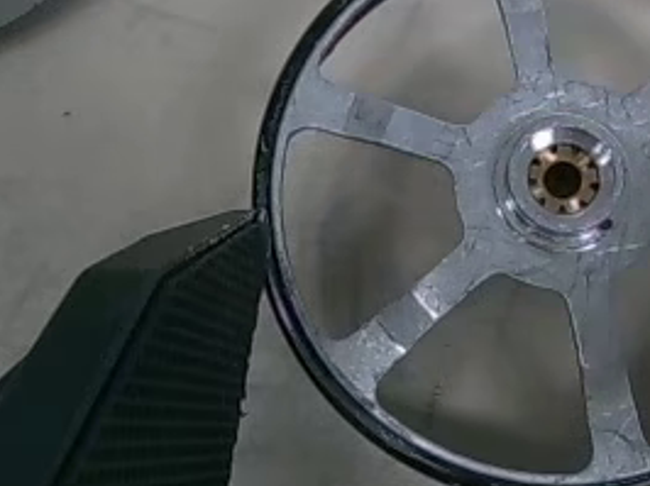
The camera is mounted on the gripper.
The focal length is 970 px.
Prompt: What's the range from the camera to the spoked rotor at (558, 199)?
Response: The depth is 122 mm.

Prompt: What's the distance from my viewpoint to the spot at (15, 377)?
Response: 72 mm, roughly.

Prompt: the depth at the spot at (568, 164)?
Response: Approximately 122 mm.

Prompt: How far does the spot at (142, 10) lie from the point of view of this shot?
Response: Roughly 168 mm.

Prompt: Please determine how far apart the spot at (142, 10) and the spot at (201, 284) are.
Response: Straight line: 94 mm.

Prompt: please estimate depth for the spot at (145, 352)
Response: It's roughly 74 mm from the lens.

